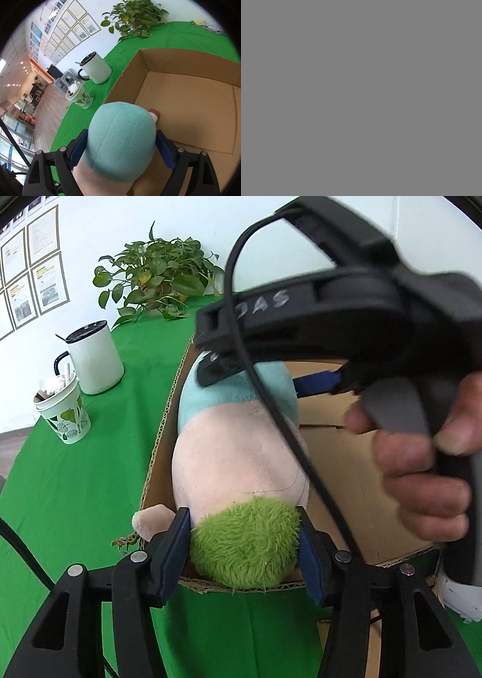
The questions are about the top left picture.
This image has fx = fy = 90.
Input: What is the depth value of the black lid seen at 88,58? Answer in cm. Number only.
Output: 26.7
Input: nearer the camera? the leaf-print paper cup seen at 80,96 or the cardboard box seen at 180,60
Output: cardboard box
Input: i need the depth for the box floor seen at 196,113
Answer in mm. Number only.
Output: 130
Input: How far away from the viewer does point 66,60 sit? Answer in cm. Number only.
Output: 174.9
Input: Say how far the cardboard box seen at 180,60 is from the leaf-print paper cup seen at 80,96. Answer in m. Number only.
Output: 0.283
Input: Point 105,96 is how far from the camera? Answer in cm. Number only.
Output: 28.2
